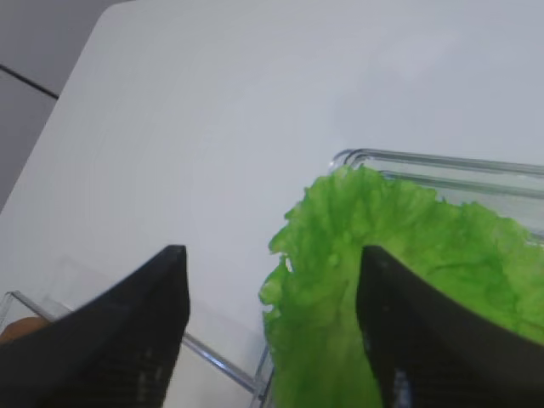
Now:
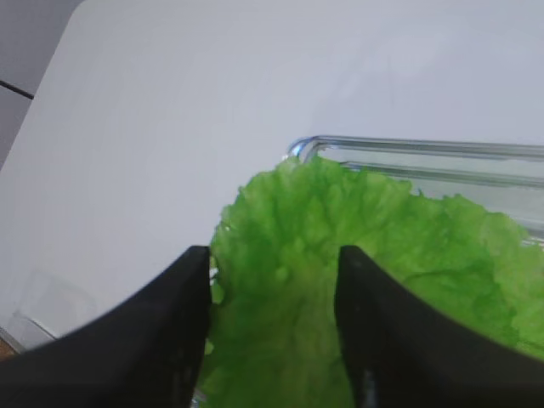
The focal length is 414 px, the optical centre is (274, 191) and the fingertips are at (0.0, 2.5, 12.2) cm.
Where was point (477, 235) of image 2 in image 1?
[489, 236]
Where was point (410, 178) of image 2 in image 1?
[435, 187]
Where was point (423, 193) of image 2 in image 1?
[446, 200]
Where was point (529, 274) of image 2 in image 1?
[531, 268]
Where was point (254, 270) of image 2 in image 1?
[313, 254]
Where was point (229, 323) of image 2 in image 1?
[296, 294]
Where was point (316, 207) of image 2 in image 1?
[360, 207]
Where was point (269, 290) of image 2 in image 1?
[323, 271]
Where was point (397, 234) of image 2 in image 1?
[423, 232]
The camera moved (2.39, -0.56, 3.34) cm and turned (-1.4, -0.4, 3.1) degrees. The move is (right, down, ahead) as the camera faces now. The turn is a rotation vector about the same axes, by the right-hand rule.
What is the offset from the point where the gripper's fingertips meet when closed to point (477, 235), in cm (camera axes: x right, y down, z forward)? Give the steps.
In image 1: (489, 236)
Lens distortion: small
Corrected for the turn = (489, 236) rotated by (1.4, 0.4, -3.1) degrees = (494, 214)
Disparity in y = 214 - 235 = -21 px
Pixels from centre = 214 - 191 = 23 px
Depth = (focal length × move down - pixels from centre × move ahead) / disparity = (414 × (-0.56) - 23 × 3.34) / (-21) = (-231.84 - 76.82) / (-21) = -308.66 / (-21) = 14.7 cm
Right of the camera = (x - centre x) × depth / focal length = (477 - 274) × 14.7 / 414 = 7.2 cm
Down from the camera = (y - centre y) × depth / focal length = (235 - 191) × 14.7 / 414 = 1.6 cm
Offset = (right, down, depth) - fingertips = (7.2, 1.6, 14.7) - (0.0, 2.5, 12.2) = (7.2, -0.9, 2.5) cm
Would the fingertips close on that exact spot? no
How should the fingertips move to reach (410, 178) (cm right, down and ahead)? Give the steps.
In image 1: (435, 187)
Lens distortion: small
Corrected for the turn = (435, 187) rotated by (1.4, 0.4, -3.1) degrees = (438, 168)
Disparity in x = 438 - 410 = 28 px
Pixels from centre = 438 - 274 = 164 px
Depth = (focal length × move right - pixels from centre × move ahead) / disparity = (414 × 2.39 - 164 × 3.34) / 28 = (989.46 - 547.76) / 28 = 441.7 / 28 = 15.8 cm
Right of the camera = (x - centre x) × depth / focal length = (410 - 274) × 15.8 / 414 = 5.2 cm
Down from the camera = (y - centre y) × depth / focal length = (178 - 191) × 15.8 / 414 = -0.5 cm
Offset = (right, down, depth) - fingertips = (5.2, -0.5, 15.8) - (0.0, 2.5, 12.2) = (5.2, -3.0, 3.6) cm
Would the fingertips close on that exact spot? no
